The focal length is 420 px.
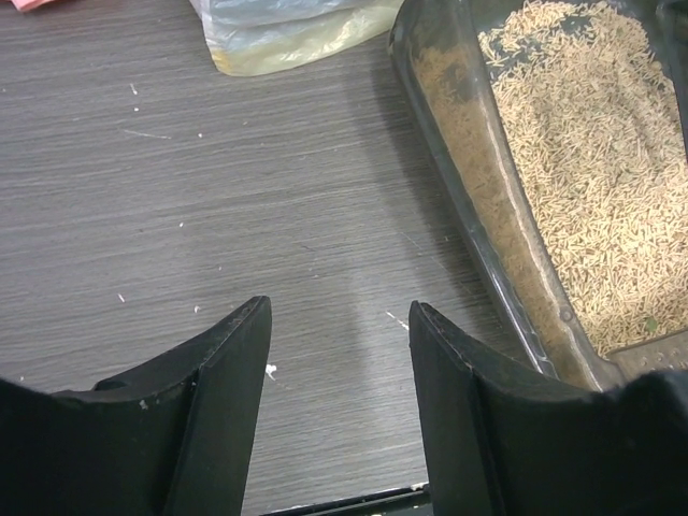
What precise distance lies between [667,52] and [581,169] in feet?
0.474

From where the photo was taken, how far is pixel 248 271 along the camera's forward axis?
1.032 ft

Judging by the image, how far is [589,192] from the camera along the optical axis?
0.315 metres

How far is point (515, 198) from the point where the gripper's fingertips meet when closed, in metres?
0.142

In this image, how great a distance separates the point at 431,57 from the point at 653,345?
216 mm

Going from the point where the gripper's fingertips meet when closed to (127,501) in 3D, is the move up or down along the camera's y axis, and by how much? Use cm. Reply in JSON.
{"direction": "down", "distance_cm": 1.7}

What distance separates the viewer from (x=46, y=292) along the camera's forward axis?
12.05 inches

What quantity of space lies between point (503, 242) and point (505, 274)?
0.021 metres

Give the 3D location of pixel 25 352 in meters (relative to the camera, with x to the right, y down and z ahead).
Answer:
(-0.230, 0.066, 0.300)

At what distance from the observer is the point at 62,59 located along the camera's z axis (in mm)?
332

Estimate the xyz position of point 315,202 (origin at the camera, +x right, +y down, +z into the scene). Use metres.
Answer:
(-0.022, -0.044, 0.324)

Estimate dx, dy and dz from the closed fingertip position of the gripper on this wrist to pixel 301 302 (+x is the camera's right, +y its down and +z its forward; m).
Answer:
(-0.030, 0.014, 0.164)

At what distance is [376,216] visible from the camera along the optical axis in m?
0.325

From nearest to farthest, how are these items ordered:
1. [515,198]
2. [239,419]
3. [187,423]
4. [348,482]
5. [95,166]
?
[187,423], [239,419], [515,198], [348,482], [95,166]

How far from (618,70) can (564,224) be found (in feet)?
0.479

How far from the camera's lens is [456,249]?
323mm

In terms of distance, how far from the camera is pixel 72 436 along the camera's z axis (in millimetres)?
46

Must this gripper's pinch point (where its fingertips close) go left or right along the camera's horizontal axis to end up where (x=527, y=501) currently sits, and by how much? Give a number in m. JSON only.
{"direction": "right", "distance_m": 0.030}

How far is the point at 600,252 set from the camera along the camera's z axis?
30.9 cm

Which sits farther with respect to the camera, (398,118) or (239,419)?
(398,118)

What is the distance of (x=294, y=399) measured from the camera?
11.92 inches

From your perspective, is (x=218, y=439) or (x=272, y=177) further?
(x=272, y=177)

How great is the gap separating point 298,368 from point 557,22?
0.355 metres

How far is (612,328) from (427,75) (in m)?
0.222

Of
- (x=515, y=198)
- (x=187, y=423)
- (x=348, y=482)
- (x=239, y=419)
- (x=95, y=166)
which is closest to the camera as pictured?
(x=187, y=423)

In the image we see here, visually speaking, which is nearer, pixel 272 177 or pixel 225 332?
pixel 225 332

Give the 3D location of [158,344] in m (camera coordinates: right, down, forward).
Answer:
(-0.135, 0.061, 0.304)
